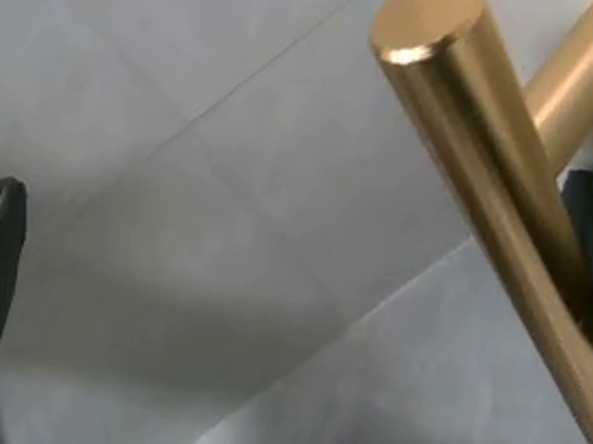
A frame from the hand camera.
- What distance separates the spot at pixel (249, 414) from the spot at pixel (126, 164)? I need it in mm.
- They're about 414 millimeters apart.
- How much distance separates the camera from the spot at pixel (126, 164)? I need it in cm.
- It's roughly 65.2 centimeters from the lens.
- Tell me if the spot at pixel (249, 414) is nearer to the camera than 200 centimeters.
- yes
